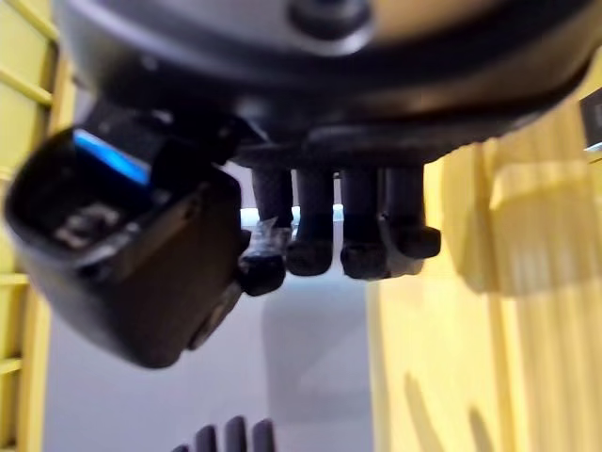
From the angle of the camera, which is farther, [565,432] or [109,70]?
[565,432]

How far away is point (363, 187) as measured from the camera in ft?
0.323

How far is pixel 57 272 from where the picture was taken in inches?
1.90

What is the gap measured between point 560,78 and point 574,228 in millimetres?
75

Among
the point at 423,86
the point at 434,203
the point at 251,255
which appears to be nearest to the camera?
the point at 423,86

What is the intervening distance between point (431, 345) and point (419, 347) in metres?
0.011

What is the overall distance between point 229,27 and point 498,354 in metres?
0.137

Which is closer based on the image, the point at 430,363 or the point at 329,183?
the point at 329,183

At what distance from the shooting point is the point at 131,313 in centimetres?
5.8

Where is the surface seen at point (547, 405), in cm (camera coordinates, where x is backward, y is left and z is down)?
(-10.0, -8.6, 6.2)

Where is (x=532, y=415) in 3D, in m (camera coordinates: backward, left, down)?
(-0.101, -0.081, 0.066)

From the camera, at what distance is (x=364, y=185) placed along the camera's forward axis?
0.322 ft

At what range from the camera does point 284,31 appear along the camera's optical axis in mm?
45

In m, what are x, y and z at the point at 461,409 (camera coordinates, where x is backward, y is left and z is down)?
(-0.127, -0.069, 0.080)

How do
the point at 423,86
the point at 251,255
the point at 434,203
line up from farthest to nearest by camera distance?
the point at 434,203 → the point at 251,255 → the point at 423,86

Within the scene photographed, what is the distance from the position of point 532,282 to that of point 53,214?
0.144 metres

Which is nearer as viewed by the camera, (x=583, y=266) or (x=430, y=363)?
(x=583, y=266)

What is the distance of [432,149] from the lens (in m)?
0.069

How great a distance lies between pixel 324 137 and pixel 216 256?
0.042 metres

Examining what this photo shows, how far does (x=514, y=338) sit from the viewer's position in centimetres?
10.8

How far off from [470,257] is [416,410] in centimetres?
9.3

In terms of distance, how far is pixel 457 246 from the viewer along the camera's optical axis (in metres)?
0.129

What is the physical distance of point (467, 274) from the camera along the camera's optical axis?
0.413 ft
